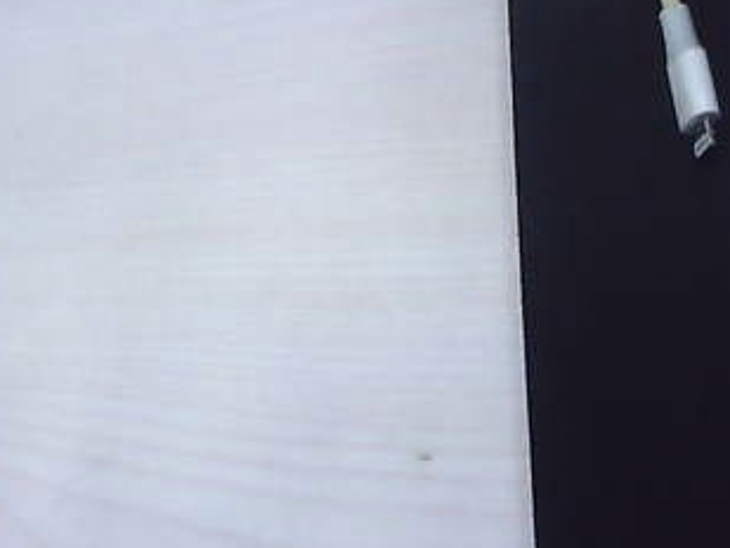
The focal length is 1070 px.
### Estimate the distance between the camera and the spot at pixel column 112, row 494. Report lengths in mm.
around 238 mm

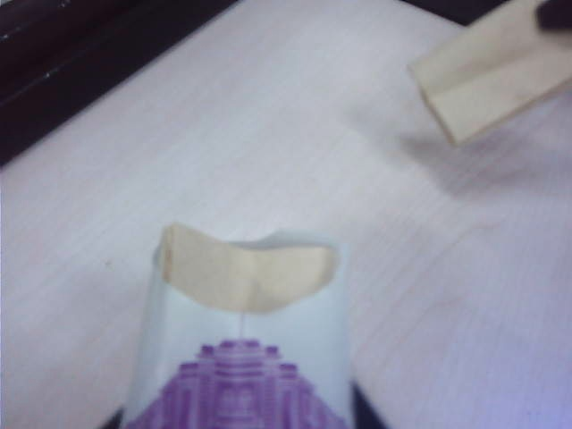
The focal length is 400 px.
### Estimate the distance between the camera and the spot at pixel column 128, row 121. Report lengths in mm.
around 224 mm

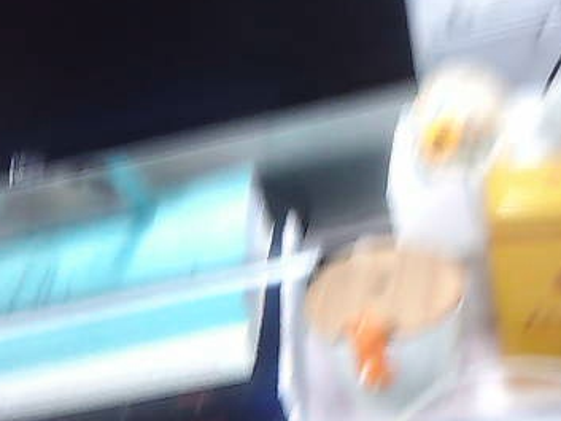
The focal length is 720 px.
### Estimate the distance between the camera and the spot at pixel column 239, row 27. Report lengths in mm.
around 464 mm

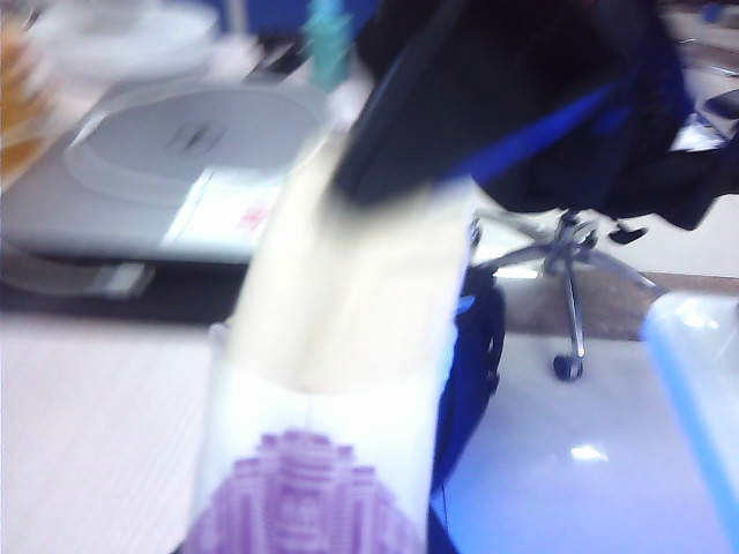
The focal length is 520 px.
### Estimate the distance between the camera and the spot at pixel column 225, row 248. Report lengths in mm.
around 345 mm

